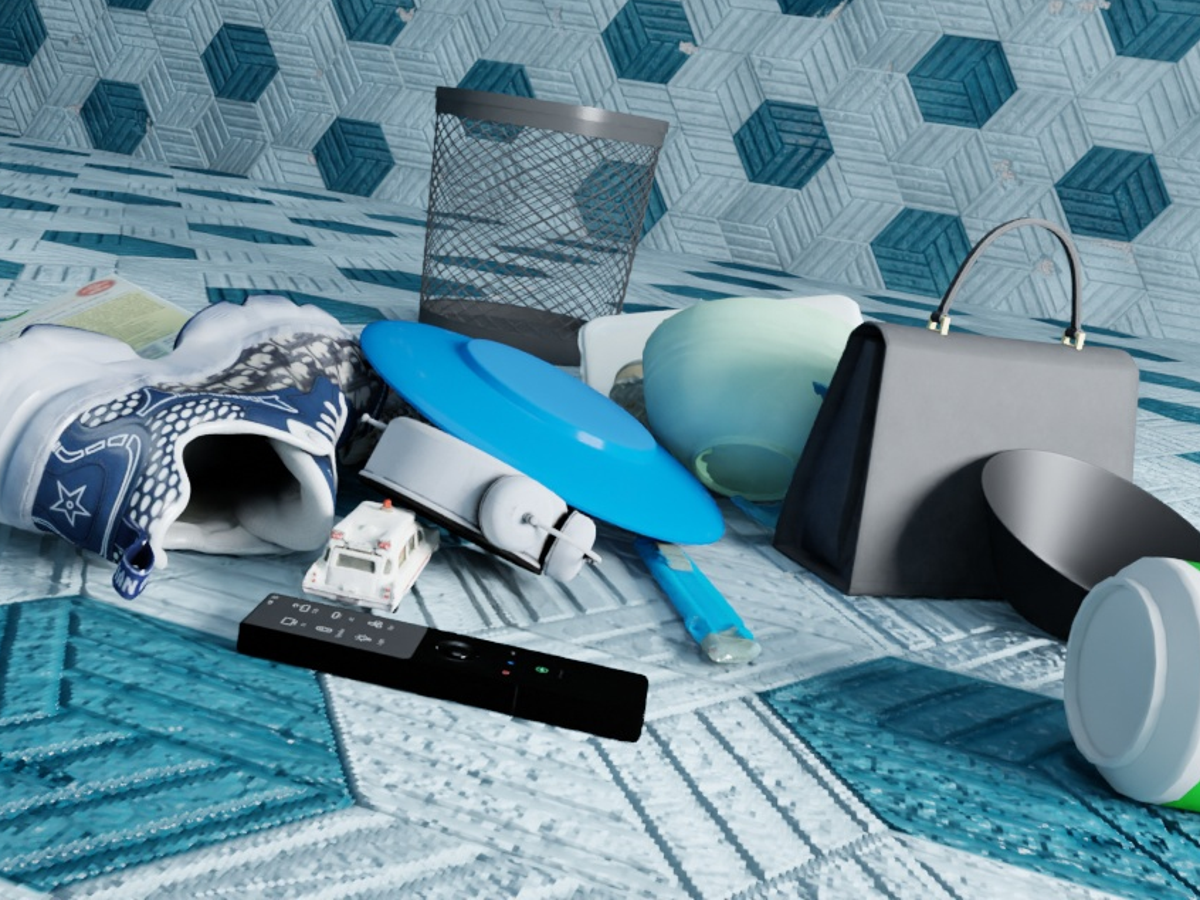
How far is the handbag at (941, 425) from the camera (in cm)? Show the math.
Edges: (998, 226), (998, 598)
Real size ~ 19.8 cm
Size in the image = 598 - 226 = 372 px
Focal length ~ 1300 px
Distance from the camera = focal length * real size / size in the image = 1300 * 19.8 / 372 = 69.2 cm
